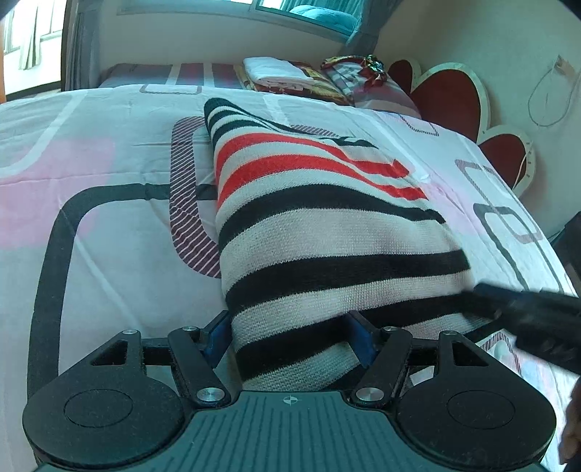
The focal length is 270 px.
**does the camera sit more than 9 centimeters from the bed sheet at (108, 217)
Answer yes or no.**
Yes.

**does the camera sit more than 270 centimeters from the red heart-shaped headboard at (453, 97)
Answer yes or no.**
No.

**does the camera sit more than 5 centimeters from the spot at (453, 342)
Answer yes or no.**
Yes.

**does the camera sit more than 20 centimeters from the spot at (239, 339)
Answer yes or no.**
No.

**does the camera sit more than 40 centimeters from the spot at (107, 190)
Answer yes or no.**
No.

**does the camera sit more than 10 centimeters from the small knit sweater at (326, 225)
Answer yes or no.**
Yes.

